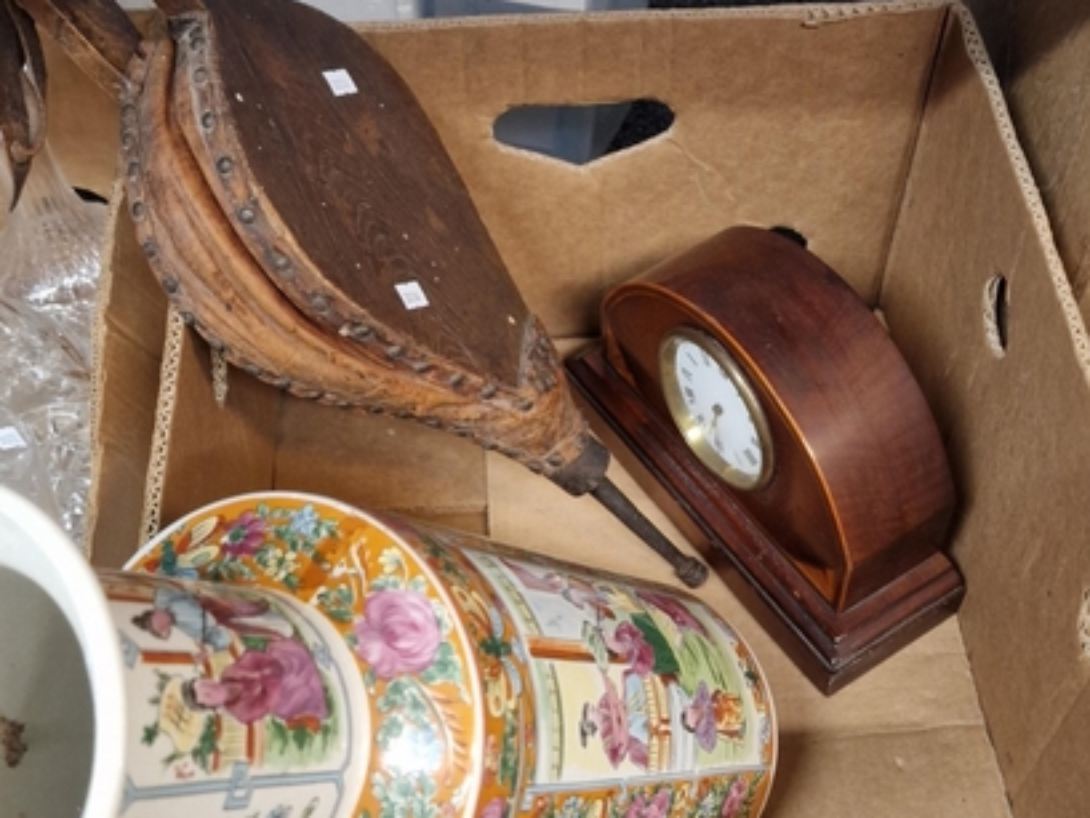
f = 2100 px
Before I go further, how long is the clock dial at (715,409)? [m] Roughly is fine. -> I make the clock dial at (715,409) about 0.08 m.
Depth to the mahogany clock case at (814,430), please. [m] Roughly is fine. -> I'd estimate 0.85 m.
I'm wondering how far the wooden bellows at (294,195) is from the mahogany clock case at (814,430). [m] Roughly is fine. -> They're about 0.23 m apart.
